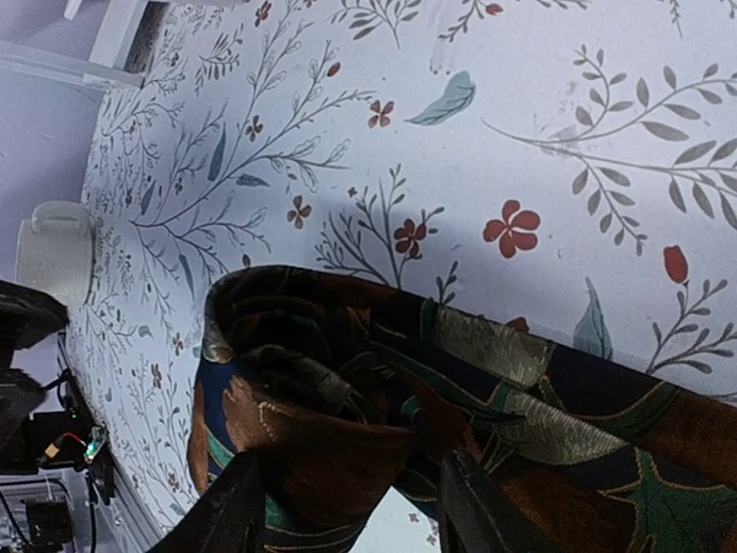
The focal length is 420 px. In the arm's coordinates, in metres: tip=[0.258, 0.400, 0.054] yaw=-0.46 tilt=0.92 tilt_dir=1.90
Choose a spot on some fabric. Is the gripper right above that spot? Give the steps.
Fabric: at (643, 482)
Where the gripper would land: (351, 469)
Offset right in the picture ~ 0.064 m
Offset up in the picture ~ -0.007 m
Picture right, in the arm's axes = (cos(yaw), sin(yaw)) = (cos(-0.46), sin(-0.46)) = (0.896, -0.444)
Picture up, in the arm's axes = (-sin(yaw), cos(yaw)) = (0.444, 0.896)
Move = offset right * picture right + offset up * picture up = 0.064 * (0.896, -0.444) + (-0.007) * (0.444, 0.896) = (0.054, -0.035) m
Target = tip + move = (0.258, 0.400) + (0.054, -0.035) = (0.312, 0.365) m
Length of the move = sqrt(0.054**2 + (-0.035)**2) = 0.064 m
Lined up (within 0.02 m)? 0.064 >= 0.02, so no
